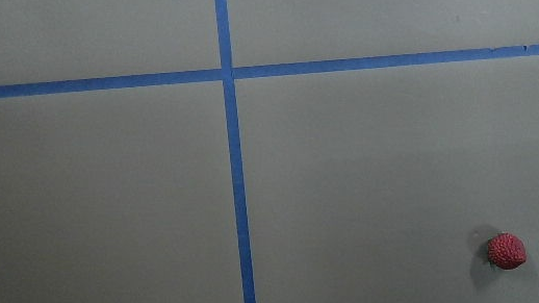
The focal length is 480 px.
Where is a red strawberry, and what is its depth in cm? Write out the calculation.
Location: (507, 253)
Opposite edges: (488, 250), (524, 250)
Apparent size = 524 - 488 = 36 px
Real size ≈ 2.9 cm
Depth = focal length × real size / apparent size = 480 × 2.9 / 36 = 38.7 cm
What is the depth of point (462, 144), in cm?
43.2
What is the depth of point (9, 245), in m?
0.405
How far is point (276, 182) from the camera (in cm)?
42.0
